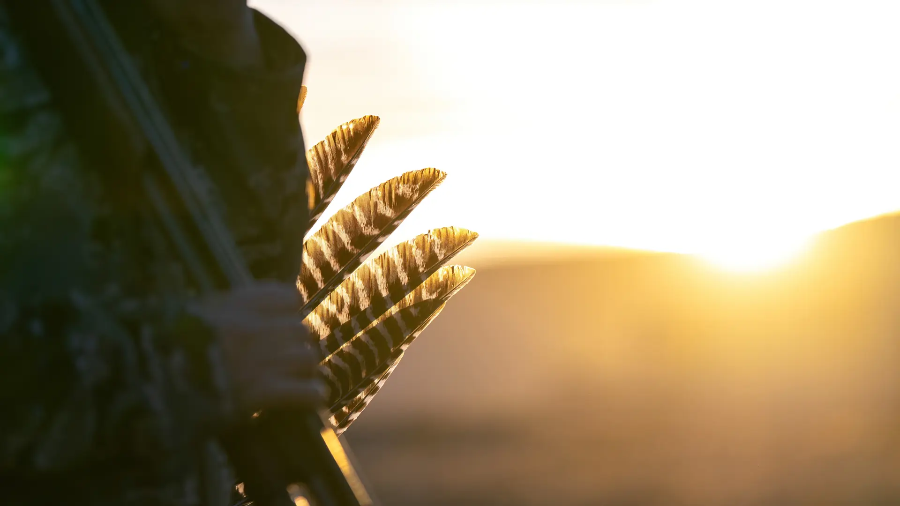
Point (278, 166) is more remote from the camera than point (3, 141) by 0.10 metres.
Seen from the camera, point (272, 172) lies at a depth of 0.62 metres.
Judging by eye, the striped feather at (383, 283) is 0.95 metres from the camera.
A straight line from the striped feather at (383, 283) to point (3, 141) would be 0.48 metres long.
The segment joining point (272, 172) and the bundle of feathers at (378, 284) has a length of 0.35 metres.
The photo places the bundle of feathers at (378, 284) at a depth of 0.95 metres.
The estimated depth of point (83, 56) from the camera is 0.53 metres.
